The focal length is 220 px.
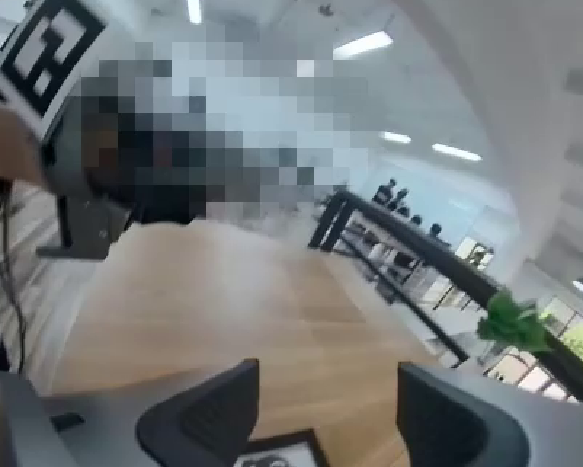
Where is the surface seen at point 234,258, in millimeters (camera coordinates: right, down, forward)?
(-157, 66, 601)

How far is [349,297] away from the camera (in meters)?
0.675

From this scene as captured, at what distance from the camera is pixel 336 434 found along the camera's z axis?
9.57 inches

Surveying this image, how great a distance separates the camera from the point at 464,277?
1.984ft

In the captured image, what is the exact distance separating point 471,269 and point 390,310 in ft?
1.084

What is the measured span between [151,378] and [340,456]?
0.277 m

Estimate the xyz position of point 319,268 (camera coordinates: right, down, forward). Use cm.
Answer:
(9.9, 12.6, 78.2)

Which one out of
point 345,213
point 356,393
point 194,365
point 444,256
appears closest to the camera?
point 194,365

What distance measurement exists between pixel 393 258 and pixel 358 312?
70.81 inches

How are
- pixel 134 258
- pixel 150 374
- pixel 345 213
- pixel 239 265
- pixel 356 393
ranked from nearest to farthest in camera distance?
pixel 150 374 < pixel 356 393 < pixel 134 258 < pixel 239 265 < pixel 345 213

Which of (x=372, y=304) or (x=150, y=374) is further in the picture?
(x=372, y=304)

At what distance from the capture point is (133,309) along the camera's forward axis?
0.314m

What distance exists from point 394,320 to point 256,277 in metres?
0.483

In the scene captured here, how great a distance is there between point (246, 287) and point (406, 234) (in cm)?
69.9

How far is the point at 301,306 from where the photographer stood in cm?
52.8

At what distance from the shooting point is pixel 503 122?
4.600 feet

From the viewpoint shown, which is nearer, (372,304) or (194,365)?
(194,365)

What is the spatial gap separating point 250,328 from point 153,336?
0.565ft

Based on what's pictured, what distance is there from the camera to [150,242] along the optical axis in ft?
1.631

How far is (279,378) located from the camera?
31.2 cm

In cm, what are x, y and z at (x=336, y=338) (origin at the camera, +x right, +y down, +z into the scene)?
(10.1, 24.2, 46.3)

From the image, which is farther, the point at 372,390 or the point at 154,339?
the point at 372,390

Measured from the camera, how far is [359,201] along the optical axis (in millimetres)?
1153
